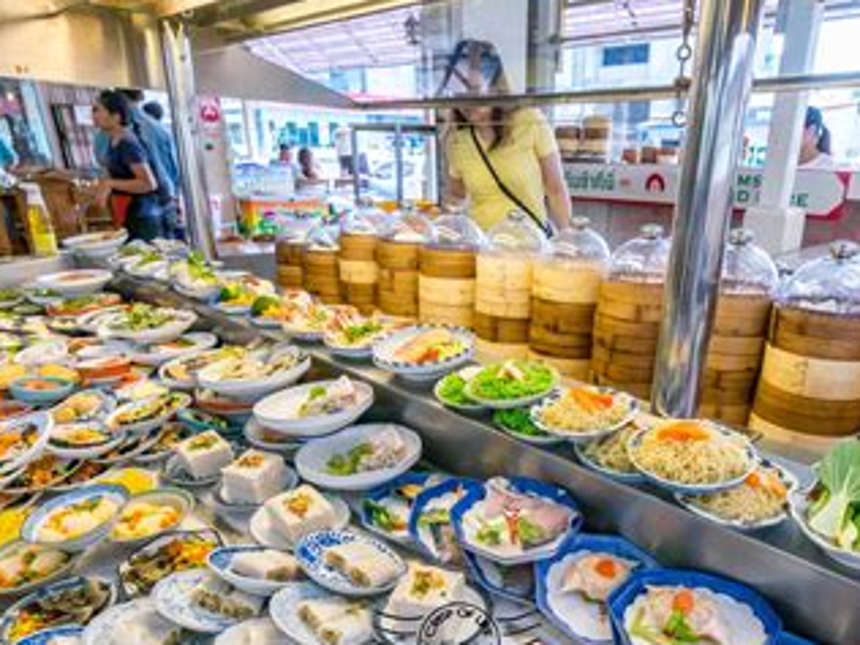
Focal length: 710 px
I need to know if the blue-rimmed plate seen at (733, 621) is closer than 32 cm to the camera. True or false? false
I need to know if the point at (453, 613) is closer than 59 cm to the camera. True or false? false
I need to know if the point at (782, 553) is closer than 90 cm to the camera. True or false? true
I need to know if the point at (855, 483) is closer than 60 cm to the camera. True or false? false
